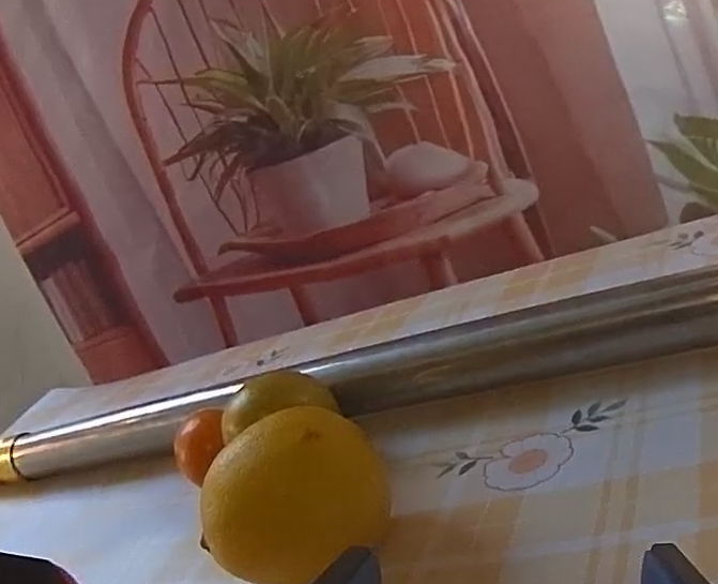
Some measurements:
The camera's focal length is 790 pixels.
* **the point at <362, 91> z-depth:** 74.5cm
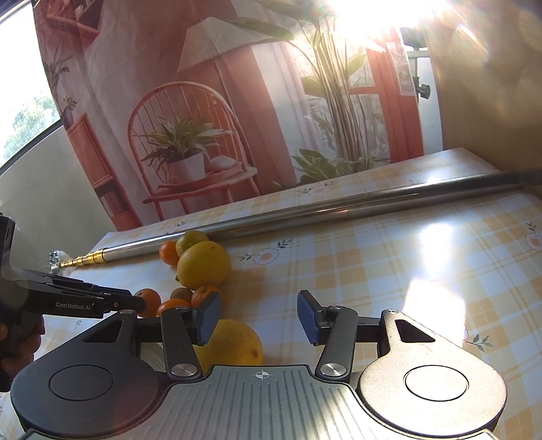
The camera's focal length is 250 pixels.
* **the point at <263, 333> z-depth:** 21.3cm
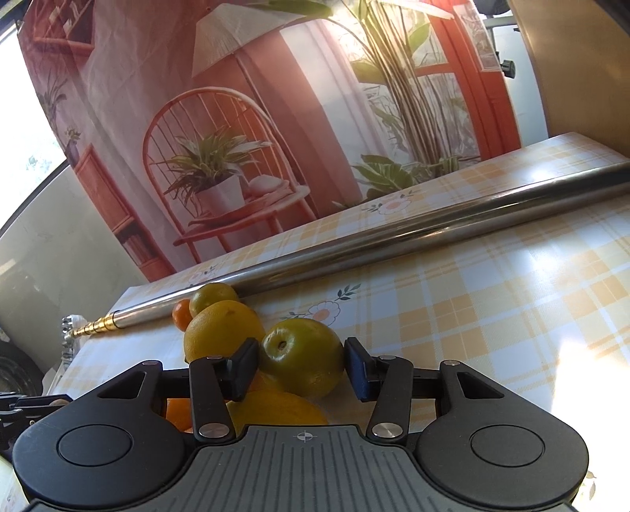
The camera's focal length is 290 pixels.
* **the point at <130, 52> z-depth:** 48.7cm
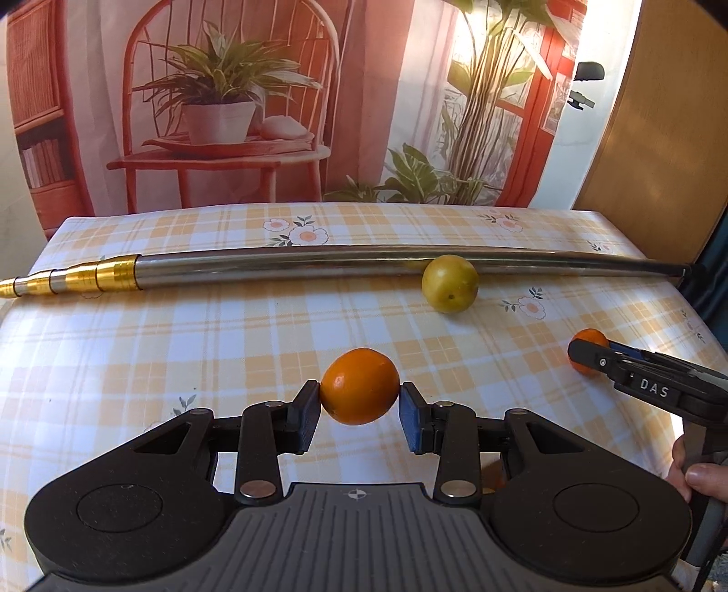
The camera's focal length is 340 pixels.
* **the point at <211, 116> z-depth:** 51.6cm
